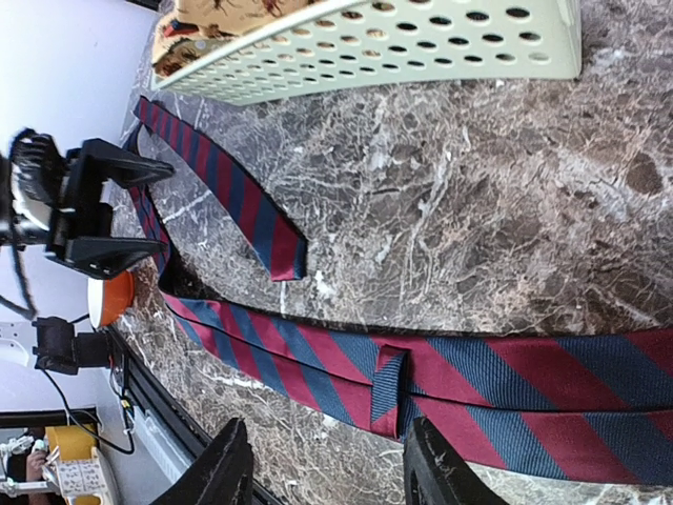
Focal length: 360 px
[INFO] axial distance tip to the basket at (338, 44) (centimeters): 11
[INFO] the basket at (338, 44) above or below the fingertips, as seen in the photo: above
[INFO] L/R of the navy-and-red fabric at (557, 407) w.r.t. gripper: right
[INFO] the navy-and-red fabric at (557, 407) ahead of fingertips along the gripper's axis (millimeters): 15
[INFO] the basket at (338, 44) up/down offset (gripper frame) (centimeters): 11 up
